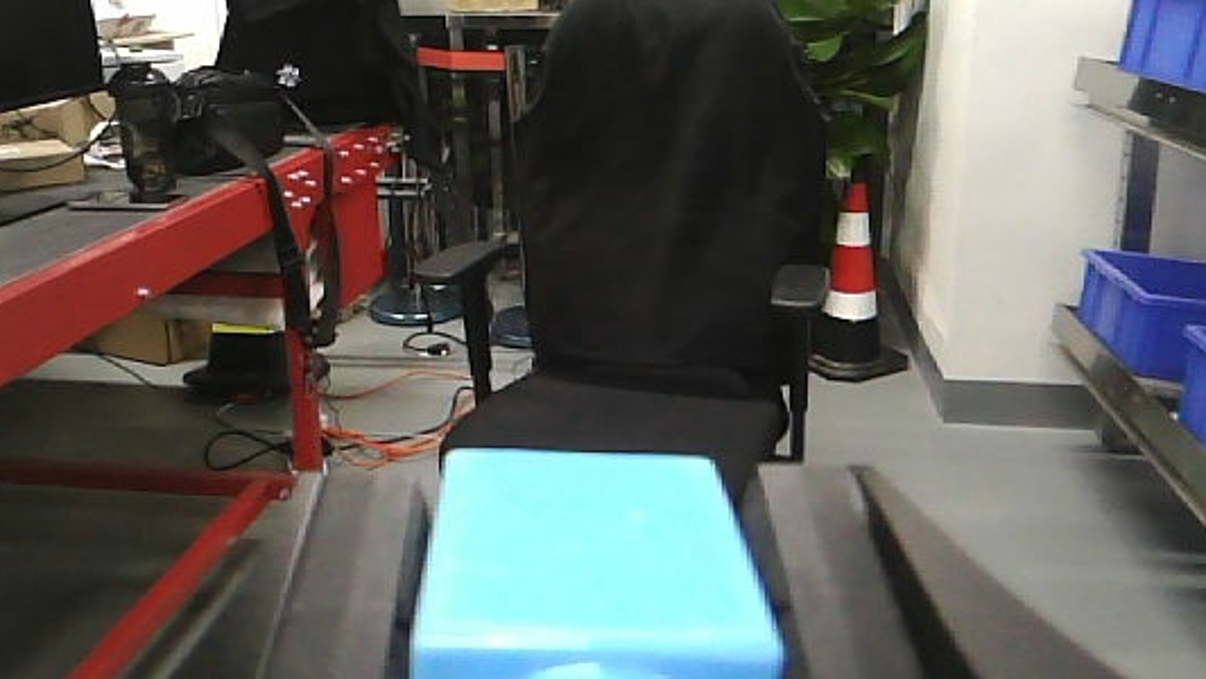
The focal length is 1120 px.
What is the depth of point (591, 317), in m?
1.952
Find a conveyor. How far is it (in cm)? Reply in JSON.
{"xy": [62, 306], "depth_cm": 138.6}
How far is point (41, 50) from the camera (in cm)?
171.8
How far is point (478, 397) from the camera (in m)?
1.934
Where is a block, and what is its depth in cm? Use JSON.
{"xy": [596, 580], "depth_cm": 8.5}
